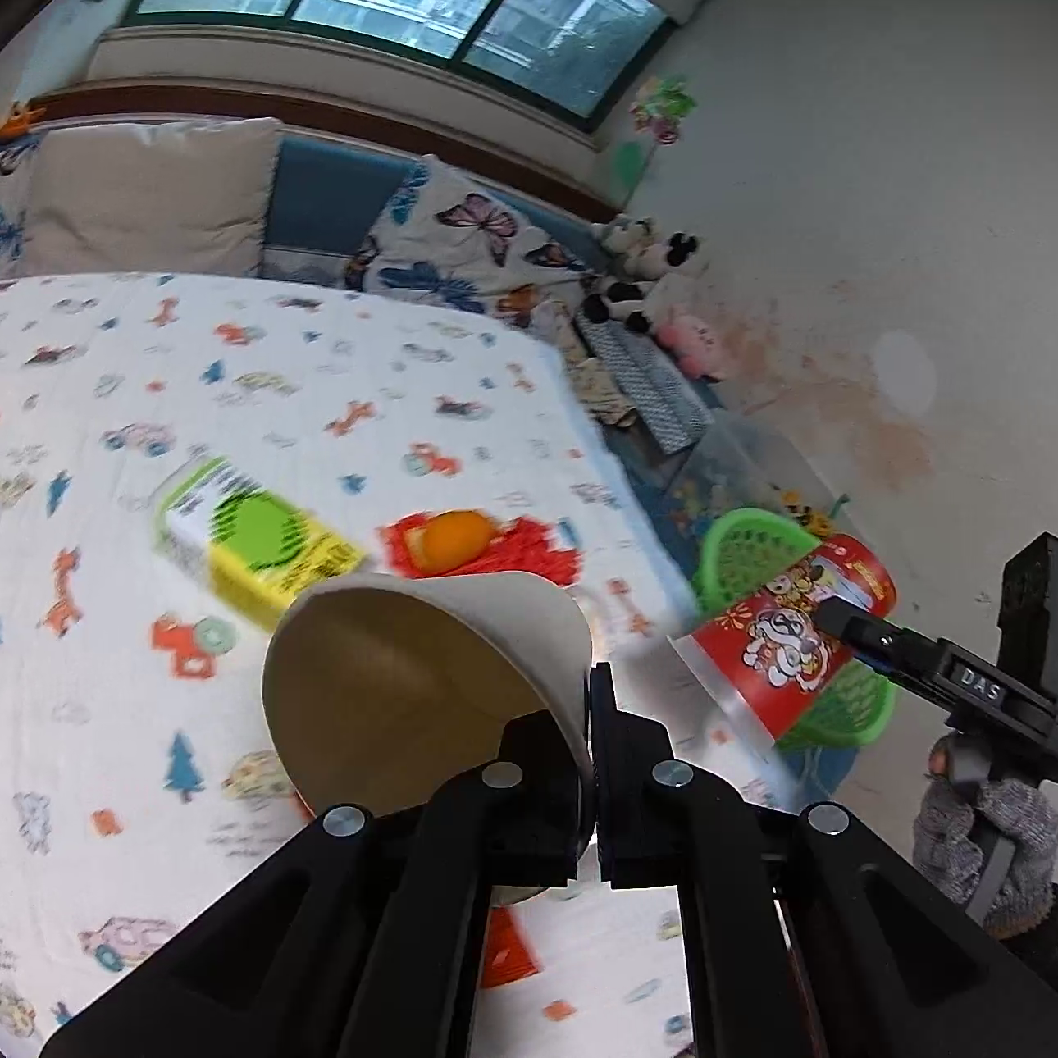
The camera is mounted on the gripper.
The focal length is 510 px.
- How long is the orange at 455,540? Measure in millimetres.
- 48 millimetres.
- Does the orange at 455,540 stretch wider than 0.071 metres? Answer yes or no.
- No.
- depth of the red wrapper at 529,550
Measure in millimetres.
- 278 millimetres.
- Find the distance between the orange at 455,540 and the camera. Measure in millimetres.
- 260 millimetres.
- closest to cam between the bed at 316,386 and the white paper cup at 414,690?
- The white paper cup.
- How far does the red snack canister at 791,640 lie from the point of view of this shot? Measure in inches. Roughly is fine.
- 9 inches.
